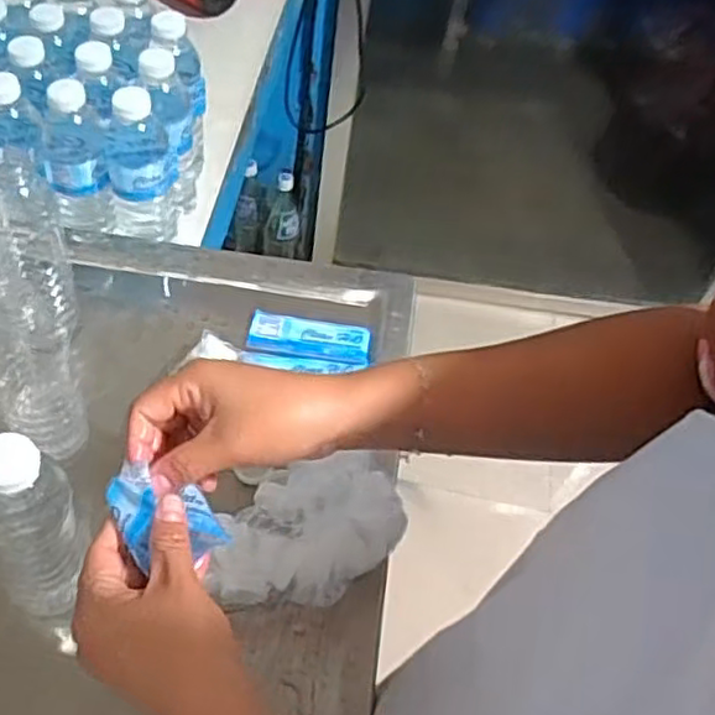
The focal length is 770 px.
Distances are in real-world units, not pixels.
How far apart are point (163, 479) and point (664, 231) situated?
1969 millimetres

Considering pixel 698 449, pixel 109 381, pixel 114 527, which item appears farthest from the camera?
pixel 109 381

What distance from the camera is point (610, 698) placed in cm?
24.8

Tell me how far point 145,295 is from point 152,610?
385 millimetres

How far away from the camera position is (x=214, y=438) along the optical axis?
395 mm

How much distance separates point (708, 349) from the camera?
16.45 inches

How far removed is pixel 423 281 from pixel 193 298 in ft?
4.123

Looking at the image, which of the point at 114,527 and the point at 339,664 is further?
the point at 339,664

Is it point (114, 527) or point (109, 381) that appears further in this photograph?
point (109, 381)

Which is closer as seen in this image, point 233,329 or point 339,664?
point 339,664

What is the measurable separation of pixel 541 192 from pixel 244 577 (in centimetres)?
184.4

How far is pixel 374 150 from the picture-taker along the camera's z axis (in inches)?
78.02

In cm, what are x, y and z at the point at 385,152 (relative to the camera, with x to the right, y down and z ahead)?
(3.8, -50.6, 200.6)

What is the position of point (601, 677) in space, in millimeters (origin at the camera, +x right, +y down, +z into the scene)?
(72, 102, 259)

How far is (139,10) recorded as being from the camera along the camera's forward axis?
0.736m

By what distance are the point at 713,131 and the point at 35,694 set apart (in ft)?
6.995

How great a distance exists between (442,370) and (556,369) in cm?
5.8

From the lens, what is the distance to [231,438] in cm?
39.6

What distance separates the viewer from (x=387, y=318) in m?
0.674

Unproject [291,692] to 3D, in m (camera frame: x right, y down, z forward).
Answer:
(-0.047, 0.215, 0.481)

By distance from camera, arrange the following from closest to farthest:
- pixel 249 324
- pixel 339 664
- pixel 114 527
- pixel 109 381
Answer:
pixel 114 527 < pixel 339 664 < pixel 109 381 < pixel 249 324

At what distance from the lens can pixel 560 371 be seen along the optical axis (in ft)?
1.433

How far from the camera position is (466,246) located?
6.711 ft
